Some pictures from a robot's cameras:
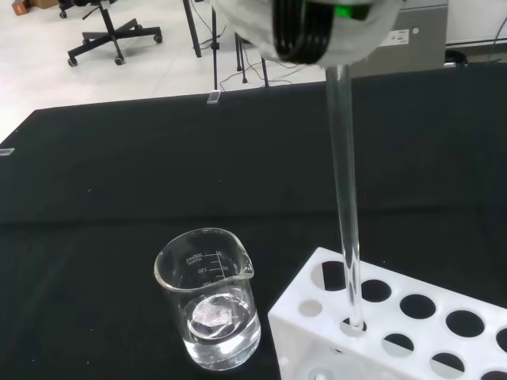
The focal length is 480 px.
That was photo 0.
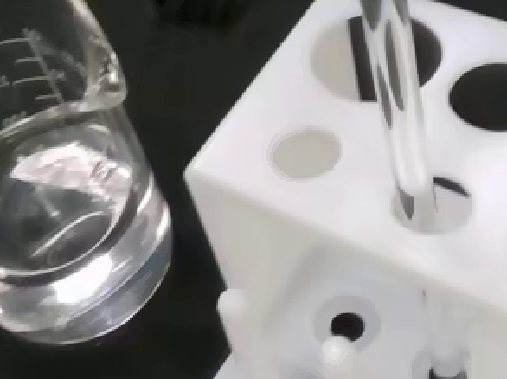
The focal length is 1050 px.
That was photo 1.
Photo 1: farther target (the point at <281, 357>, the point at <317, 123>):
the point at <281, 357>
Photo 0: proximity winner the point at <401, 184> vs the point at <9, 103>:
the point at <401, 184>
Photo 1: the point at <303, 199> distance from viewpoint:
9 inches
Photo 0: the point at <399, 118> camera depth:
26 inches
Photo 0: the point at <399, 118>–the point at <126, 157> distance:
15 inches
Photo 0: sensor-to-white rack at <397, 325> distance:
12 inches
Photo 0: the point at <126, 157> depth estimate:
28 inches
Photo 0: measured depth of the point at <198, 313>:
14 inches
